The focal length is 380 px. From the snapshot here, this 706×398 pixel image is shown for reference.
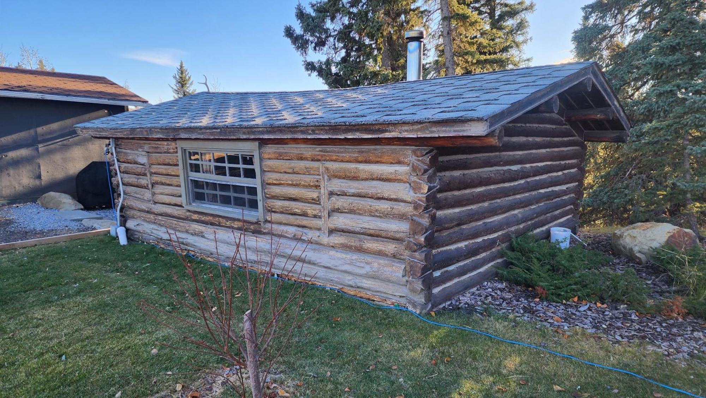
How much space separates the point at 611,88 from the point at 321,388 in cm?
651

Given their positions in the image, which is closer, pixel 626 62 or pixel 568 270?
pixel 568 270

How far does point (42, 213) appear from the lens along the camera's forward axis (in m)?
10.9

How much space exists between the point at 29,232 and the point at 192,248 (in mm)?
4711

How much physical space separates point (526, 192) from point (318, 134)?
4.03 metres

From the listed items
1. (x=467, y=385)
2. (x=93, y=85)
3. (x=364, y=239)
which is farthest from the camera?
(x=93, y=85)

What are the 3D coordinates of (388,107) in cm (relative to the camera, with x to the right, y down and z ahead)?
(45, -117, 488)

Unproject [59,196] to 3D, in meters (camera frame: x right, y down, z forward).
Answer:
(-9.12, -0.08, 11.81)

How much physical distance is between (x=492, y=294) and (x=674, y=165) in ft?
28.1

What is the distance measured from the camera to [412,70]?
340 inches

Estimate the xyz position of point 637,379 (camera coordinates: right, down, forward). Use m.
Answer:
(2.56, 1.62, 3.42)

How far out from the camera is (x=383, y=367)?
3.65 meters

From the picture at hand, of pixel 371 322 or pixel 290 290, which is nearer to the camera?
pixel 371 322

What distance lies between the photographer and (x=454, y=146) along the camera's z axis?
4328 mm

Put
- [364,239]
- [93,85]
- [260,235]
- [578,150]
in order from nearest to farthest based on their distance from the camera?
1. [364,239]
2. [260,235]
3. [578,150]
4. [93,85]

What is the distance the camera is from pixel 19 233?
8.75 m

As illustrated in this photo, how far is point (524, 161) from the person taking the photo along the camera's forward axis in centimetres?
651

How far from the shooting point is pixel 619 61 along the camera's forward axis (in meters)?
13.6

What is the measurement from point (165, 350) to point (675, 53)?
1298cm

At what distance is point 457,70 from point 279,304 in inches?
606

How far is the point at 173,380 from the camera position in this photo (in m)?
3.46

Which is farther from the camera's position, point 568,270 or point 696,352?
point 568,270

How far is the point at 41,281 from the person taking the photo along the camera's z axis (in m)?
5.91
